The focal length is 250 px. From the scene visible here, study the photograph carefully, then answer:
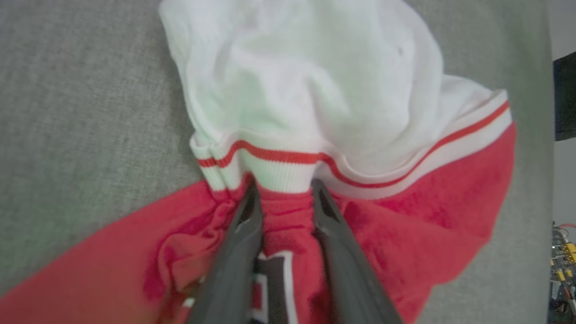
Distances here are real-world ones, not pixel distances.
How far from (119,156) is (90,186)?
1.3 centimetres

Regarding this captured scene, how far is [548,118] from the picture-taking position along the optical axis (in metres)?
0.200

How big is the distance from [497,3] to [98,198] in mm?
268

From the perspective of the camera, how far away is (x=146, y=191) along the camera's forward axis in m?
0.087

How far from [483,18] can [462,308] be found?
0.188 metres

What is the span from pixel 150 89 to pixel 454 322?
190 mm

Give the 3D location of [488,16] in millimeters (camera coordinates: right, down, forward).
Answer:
(142, -103, 167)

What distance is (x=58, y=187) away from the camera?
8.0 centimetres

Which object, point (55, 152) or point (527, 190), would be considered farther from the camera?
point (527, 190)

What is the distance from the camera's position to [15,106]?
0.078 m

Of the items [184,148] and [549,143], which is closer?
[184,148]

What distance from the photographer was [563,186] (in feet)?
0.675

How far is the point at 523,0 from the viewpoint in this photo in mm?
185

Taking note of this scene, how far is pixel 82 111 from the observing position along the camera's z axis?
84 mm

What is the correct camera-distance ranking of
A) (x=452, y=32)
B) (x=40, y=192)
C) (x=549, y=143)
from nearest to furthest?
(x=40, y=192)
(x=452, y=32)
(x=549, y=143)

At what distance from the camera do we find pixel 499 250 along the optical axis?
6.36 inches

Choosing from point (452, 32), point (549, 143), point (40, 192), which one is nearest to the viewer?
point (40, 192)

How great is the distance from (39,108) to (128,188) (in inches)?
1.57

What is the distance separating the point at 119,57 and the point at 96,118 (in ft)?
0.079

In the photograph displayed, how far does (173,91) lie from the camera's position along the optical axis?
92 mm

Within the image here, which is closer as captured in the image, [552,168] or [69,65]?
[69,65]

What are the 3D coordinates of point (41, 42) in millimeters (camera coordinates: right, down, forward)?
(-87, -42, 82)

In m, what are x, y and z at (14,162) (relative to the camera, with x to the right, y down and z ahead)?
(-0.089, 0.000, 0.077)
